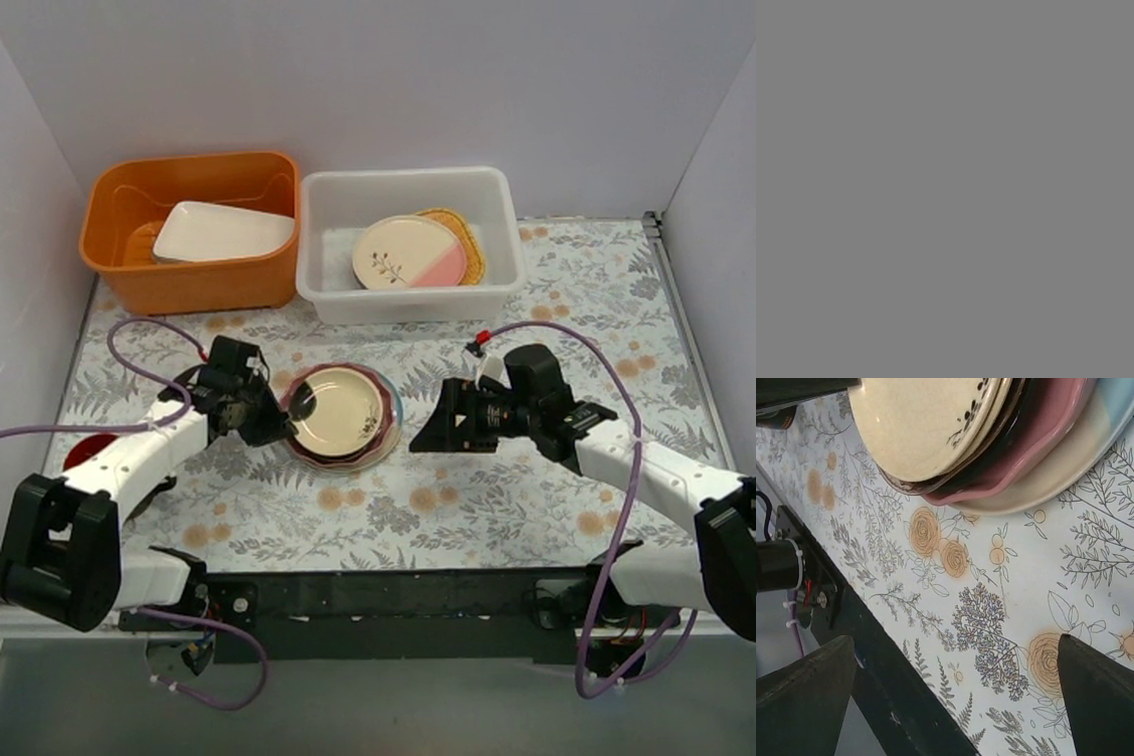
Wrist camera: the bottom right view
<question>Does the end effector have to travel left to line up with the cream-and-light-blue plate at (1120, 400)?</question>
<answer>No</answer>
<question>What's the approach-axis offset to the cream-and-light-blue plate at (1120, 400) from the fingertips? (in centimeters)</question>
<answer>10.1 centimeters</answer>
